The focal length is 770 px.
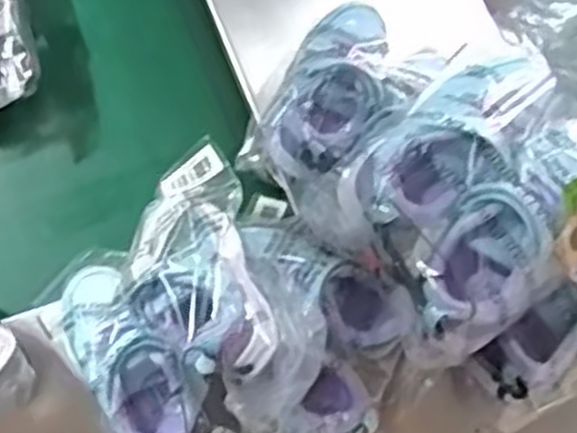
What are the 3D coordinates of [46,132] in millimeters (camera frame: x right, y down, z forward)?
(-226, -79, 697)

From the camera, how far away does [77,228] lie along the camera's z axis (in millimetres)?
688

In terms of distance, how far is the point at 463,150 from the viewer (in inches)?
22.11

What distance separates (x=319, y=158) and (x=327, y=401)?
185 mm

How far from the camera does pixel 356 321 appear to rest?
2.033 ft

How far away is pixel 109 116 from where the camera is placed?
0.714m

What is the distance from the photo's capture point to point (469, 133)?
55.8cm

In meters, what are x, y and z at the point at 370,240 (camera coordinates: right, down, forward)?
(0.057, 0.017, 0.589)

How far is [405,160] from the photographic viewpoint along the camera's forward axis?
0.558m

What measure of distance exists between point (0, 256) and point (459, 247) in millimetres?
392

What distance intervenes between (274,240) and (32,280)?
0.226 metres

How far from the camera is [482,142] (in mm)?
558

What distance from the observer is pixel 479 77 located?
0.607 metres

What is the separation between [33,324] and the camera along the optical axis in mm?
626

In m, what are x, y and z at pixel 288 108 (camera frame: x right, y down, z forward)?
(-0.001, -0.091, 0.648)
